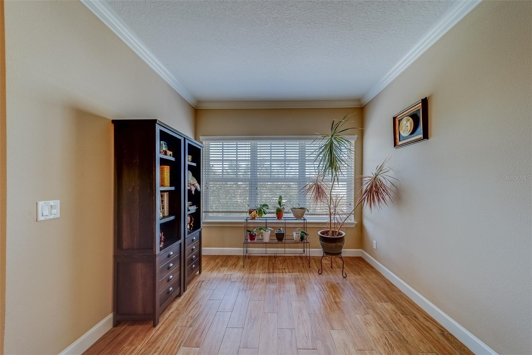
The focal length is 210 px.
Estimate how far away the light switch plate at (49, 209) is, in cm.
130.4
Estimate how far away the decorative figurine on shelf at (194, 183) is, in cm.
275.6
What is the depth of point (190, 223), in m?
2.76
